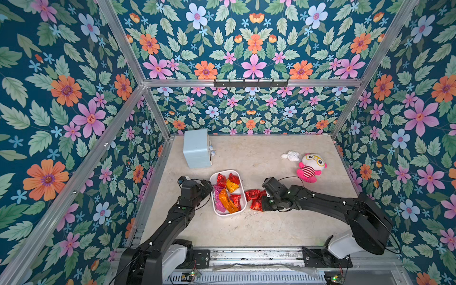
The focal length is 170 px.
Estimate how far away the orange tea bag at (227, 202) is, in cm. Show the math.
Physical size ≈ 12.0 cm
Endpoints: (220, 191), (234, 212)
Apparent size = √((234 - 220)² + (212 - 191)²) = 25 px
Distance = focal length × physical size / apparent size = 170 × 12.0 / 25 = 81.6 cm
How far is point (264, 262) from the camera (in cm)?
74.8
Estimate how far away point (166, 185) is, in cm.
98.3
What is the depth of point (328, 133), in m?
1.250
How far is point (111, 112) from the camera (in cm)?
75.8
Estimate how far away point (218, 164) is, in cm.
107.7
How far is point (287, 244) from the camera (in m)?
0.799
